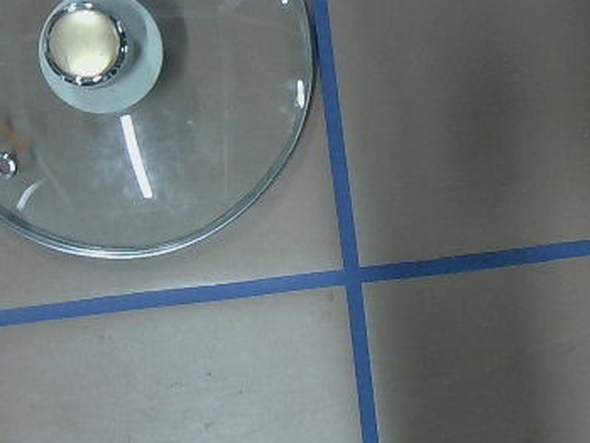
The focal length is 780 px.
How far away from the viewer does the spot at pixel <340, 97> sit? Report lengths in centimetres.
47.8 cm
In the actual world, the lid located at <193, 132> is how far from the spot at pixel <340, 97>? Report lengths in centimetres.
9.3 cm
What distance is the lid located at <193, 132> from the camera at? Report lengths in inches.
19.1 in
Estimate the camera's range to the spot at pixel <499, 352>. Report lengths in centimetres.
47.9 cm
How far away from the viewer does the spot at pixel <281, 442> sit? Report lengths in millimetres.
493 mm
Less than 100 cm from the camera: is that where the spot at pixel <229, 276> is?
yes
